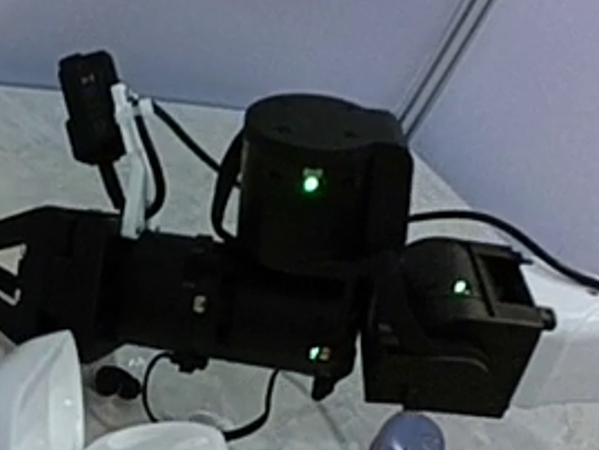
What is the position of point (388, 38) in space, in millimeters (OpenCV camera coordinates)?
(119, -237, 959)

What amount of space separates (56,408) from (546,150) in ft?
3.139

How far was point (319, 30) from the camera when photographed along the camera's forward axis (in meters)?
0.868

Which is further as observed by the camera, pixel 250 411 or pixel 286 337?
pixel 250 411

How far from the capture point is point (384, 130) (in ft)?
1.016

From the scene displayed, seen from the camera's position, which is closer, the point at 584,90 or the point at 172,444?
the point at 172,444

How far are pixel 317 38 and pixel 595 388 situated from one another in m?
0.617

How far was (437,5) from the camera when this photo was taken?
97.3cm

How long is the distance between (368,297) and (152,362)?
0.166 metres

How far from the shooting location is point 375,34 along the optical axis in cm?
93.5

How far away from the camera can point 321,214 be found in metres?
0.304

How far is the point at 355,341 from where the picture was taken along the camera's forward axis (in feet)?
1.146

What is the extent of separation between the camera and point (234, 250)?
0.343m

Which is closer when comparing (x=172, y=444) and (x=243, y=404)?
(x=172, y=444)

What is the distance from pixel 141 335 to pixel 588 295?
0.707 ft

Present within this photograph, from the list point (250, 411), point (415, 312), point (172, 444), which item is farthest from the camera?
point (250, 411)

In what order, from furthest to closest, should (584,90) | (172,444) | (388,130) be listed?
1. (584,90)
2. (388,130)
3. (172,444)

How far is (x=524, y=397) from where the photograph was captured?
347 millimetres

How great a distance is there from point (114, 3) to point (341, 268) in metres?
0.453

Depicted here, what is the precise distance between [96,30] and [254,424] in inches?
16.16

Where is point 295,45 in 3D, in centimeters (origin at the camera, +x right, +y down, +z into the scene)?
(-0.2, -20.6, 86.0)

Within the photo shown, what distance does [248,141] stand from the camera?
0.303 meters

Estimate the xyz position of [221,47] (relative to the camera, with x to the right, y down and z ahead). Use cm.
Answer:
(-8.1, -18.8, 79.0)
